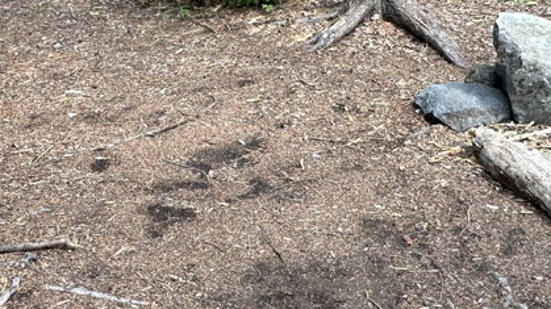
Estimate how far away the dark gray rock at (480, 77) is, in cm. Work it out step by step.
Endpoints: (465, 77), (501, 84)
Real span ≈ 32.0 cm
Span in pixels = √((501 - 465)² + (84 - 77)²) = 37 px
Focal length ≈ 550 px
Depth = focal length · real span / span in pixels = 550 · 32.0 / 37 = 475.7 cm
